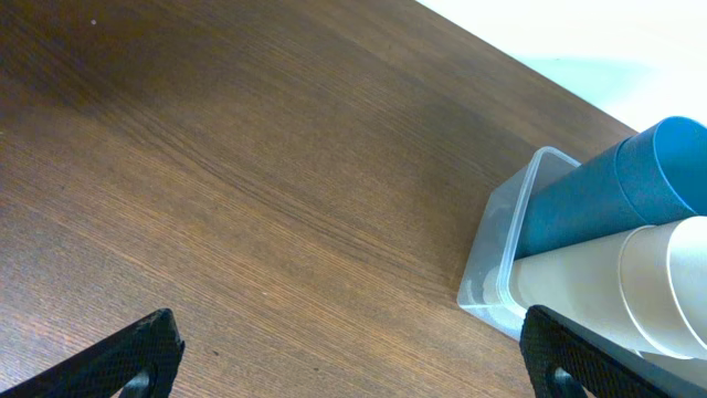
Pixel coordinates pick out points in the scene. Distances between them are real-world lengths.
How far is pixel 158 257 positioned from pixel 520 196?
349mm

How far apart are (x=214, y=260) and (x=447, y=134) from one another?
32.6 cm

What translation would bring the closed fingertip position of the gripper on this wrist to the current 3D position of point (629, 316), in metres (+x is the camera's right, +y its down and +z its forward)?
(0.184, 0.044, 0.140)

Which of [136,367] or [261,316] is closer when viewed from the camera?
[136,367]

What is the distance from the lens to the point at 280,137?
41.0 centimetres

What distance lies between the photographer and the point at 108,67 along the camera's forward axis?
0.386m

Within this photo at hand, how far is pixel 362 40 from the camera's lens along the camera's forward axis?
0.502 meters

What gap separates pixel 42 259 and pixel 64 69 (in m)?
0.203

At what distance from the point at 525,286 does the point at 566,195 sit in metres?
0.094

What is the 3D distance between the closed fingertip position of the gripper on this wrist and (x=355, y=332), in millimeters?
274

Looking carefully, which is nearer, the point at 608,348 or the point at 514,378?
the point at 608,348

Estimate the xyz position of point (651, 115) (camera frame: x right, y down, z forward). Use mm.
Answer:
(474, -133, 565)

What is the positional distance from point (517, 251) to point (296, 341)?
25.3 centimetres

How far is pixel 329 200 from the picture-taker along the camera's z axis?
0.397 metres

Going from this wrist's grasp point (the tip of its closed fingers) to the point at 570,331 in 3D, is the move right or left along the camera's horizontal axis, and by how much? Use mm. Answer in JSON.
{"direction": "right", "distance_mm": 48}

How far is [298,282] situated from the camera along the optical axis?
1.166ft

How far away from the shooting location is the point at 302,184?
0.395m

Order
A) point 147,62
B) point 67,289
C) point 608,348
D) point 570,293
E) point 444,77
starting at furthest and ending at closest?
1. point 444,77
2. point 147,62
3. point 67,289
4. point 570,293
5. point 608,348

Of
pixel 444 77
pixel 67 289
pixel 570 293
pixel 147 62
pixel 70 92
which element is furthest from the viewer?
pixel 444 77

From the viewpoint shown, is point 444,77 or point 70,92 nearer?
point 70,92

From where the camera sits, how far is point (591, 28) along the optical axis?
1.637 ft

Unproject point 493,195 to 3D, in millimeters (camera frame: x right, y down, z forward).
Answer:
(173, -5, 446)

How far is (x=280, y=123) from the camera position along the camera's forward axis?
0.417 metres

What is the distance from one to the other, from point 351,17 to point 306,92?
157 mm

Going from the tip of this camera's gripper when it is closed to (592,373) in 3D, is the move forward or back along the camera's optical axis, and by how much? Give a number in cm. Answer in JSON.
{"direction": "back", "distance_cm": 2.6}

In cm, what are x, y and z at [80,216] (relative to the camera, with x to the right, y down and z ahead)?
(-25.0, 1.5, 32.5)

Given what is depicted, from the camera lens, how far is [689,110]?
1.755ft
